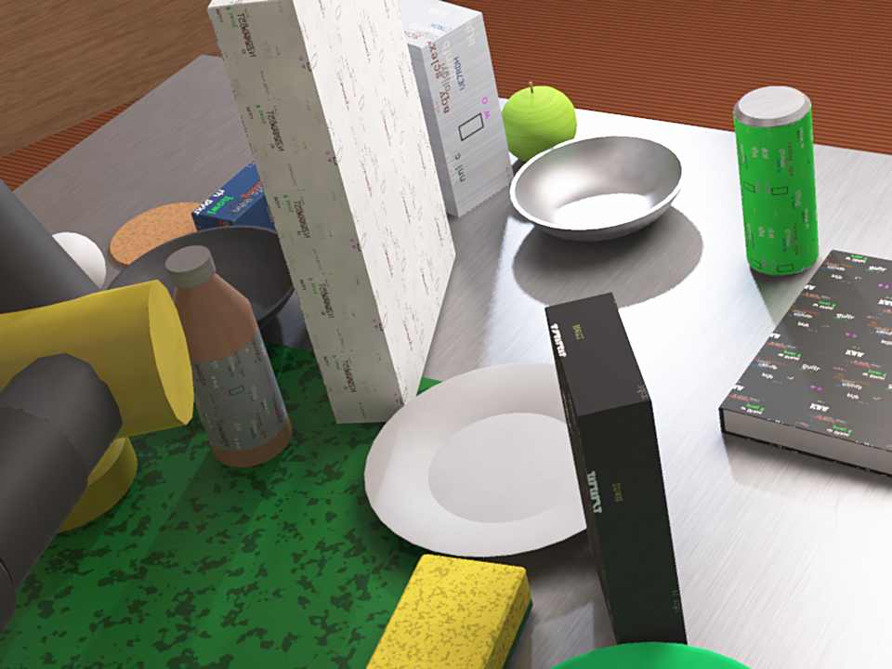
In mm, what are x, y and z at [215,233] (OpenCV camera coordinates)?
(-192, -84, 1238)

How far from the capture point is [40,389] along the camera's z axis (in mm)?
732

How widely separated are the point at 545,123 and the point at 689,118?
187.2 centimetres

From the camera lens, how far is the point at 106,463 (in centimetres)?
101.8

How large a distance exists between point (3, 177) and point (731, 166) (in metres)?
2.564

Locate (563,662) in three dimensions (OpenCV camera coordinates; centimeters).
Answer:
(6.5, 18.1, 81.8)

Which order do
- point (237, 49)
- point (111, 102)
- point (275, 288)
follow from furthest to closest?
point (111, 102), point (275, 288), point (237, 49)

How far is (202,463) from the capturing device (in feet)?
3.451

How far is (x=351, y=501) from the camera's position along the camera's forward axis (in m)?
0.989

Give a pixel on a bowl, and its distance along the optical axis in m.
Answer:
(598,186), 1.237 m

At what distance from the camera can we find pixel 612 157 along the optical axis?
1.242m

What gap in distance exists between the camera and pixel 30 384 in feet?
2.415

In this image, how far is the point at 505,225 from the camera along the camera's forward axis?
4.021 feet

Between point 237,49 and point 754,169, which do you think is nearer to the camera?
point 237,49

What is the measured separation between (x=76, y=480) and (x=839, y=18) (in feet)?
9.399

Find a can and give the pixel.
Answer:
(777, 180)

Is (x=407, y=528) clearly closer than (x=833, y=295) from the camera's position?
Yes

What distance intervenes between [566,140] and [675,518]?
0.444m

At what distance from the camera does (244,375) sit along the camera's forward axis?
3.273 ft
